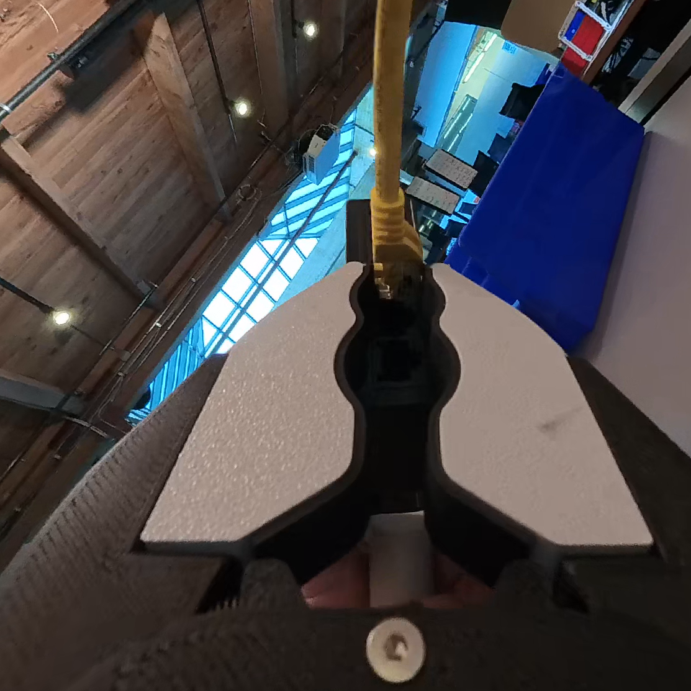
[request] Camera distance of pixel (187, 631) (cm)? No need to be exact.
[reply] 6 centimetres.
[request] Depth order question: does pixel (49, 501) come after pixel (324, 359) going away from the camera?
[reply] Yes.
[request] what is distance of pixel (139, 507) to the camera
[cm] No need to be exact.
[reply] 7 centimetres.
